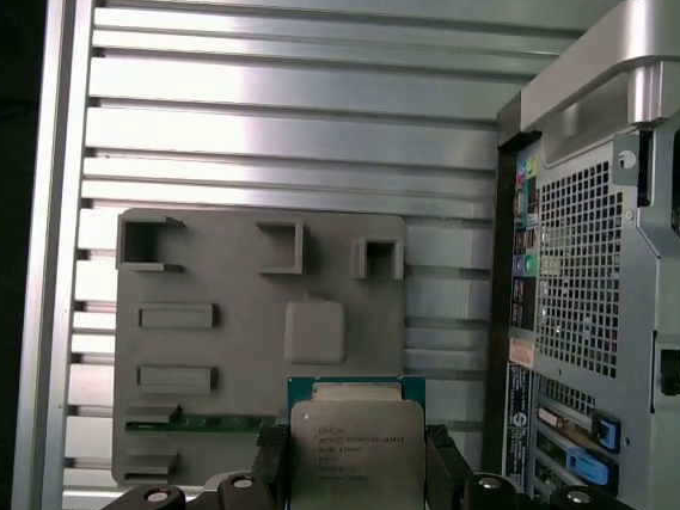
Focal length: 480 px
Comparing the grey moulded tray near (187,268) with the cpu near (355,466), the nearer to the camera is the cpu.
The point at (372,34) has a depth from the camera of 37.9 cm.
From the lens, the point at (570,209) is about 28.9 cm away.
Comparing how far the point at (628,464) and the point at (276,206) are from the camera, the nearer is the point at (628,464).
The z-distance from the camera to the point at (408,59) is 38.0 cm.
The distance between the lens and the point at (249,409) is 35.5 cm.
